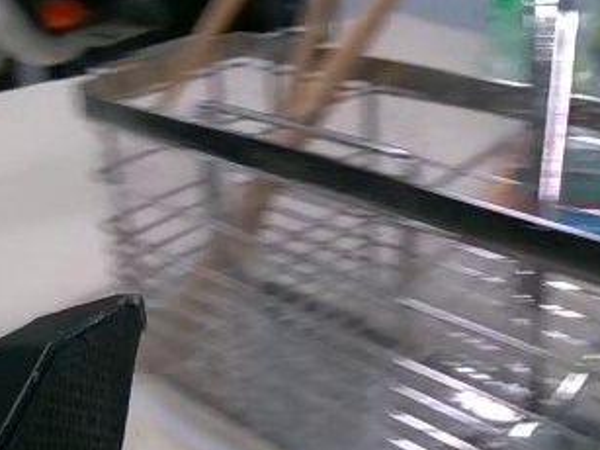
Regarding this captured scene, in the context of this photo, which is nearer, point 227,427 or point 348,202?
point 348,202

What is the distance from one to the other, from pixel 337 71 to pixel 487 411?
12.5 centimetres

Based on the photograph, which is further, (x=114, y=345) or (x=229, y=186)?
(x=229, y=186)

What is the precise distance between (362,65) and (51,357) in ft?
0.678

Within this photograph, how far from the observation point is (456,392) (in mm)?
214

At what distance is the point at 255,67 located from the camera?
30.5 centimetres

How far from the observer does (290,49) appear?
0.278 meters

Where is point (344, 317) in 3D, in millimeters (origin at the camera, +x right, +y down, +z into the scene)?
(14, 28, 230)

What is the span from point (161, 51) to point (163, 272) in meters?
0.079

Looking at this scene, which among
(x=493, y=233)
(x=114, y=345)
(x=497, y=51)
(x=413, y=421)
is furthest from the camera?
(x=497, y=51)

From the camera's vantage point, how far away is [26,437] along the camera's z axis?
2.54 inches

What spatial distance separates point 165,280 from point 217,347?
3.1 cm

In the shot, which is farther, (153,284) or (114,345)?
(153,284)

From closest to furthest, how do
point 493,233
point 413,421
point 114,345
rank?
point 114,345 → point 493,233 → point 413,421

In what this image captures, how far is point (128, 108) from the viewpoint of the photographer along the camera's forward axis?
0.235m

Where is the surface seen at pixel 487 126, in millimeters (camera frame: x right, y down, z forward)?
(61, -32, 253)

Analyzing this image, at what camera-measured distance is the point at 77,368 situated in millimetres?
77

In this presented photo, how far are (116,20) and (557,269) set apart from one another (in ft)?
0.541

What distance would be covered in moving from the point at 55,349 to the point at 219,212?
0.169 meters

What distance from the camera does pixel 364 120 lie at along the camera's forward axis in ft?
0.918

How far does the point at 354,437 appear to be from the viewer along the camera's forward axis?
9.72 inches

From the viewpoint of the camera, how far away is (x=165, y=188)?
255 millimetres

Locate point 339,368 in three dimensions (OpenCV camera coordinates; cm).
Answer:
(1.2, 4.5, 23.9)
